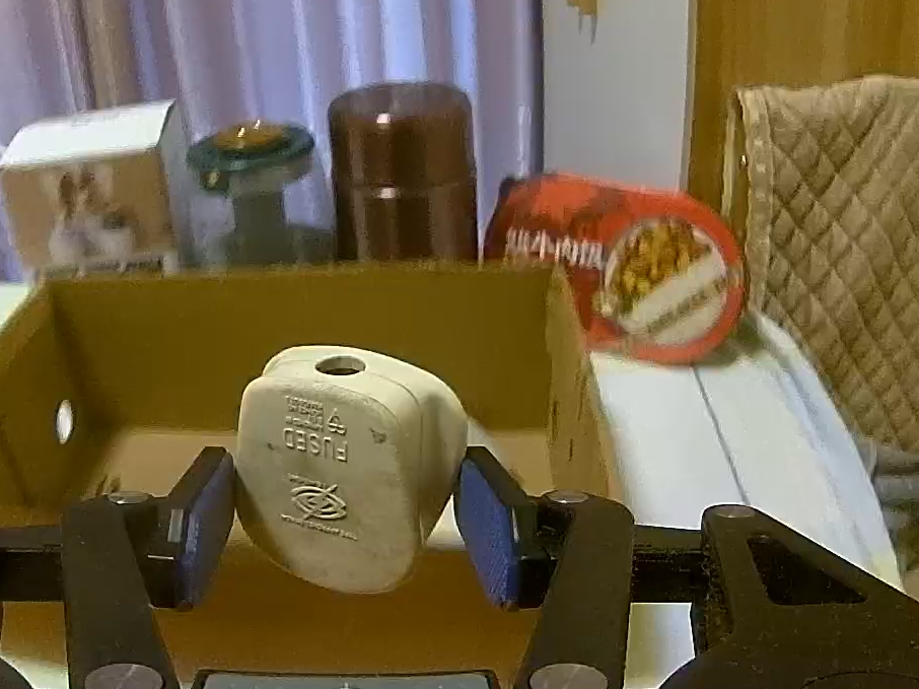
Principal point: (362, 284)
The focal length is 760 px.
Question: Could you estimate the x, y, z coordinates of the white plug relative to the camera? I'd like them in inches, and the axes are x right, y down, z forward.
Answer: (0.0, 1.1, 4.9)

